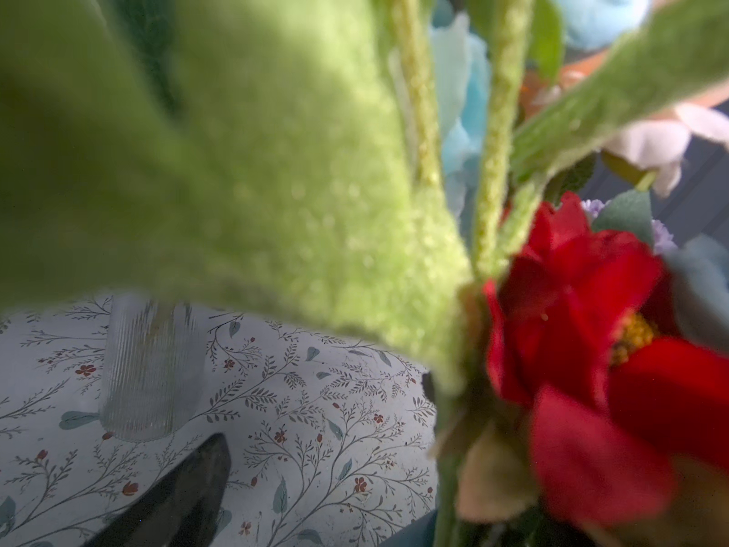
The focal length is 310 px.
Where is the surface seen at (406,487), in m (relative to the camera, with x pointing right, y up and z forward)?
(0.053, -0.245, 0.374)

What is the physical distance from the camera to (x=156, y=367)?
281 millimetres

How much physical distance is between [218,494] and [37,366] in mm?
375

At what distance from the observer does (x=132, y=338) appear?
0.271 metres

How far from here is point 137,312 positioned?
0.265 meters

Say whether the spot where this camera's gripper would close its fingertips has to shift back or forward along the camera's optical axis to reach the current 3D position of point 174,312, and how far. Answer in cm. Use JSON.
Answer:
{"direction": "forward", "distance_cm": 18.2}

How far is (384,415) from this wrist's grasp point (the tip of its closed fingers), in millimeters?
378

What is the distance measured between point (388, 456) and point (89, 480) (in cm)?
29.9

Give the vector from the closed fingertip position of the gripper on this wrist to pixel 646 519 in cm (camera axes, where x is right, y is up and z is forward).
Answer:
(5.0, 0.7, -3.8)

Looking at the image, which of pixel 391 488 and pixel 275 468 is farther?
pixel 391 488

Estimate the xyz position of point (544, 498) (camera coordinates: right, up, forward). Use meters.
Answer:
(0.039, -0.045, 0.064)

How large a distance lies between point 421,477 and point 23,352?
18.08 inches

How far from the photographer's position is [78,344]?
361 mm

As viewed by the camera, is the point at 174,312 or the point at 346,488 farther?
the point at 346,488

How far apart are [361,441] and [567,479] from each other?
377mm

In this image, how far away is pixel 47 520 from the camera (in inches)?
9.85

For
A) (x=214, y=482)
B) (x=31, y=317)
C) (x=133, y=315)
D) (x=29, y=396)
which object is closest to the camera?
(x=214, y=482)

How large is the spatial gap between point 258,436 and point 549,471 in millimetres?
360

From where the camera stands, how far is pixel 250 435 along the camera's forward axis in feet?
1.163

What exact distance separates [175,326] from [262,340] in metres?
0.187

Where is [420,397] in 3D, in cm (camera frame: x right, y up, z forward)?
(9.4, -18.9, 49.8)

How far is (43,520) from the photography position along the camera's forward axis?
0.250 meters

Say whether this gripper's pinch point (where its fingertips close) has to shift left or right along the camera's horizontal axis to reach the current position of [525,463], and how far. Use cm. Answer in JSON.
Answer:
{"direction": "right", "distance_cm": 3.2}

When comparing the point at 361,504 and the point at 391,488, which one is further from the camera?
the point at 391,488

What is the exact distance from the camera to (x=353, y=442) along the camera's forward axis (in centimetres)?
39.3

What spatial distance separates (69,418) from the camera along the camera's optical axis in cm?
30.5

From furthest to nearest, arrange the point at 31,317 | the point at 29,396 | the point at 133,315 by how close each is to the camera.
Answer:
the point at 31,317 → the point at 29,396 → the point at 133,315
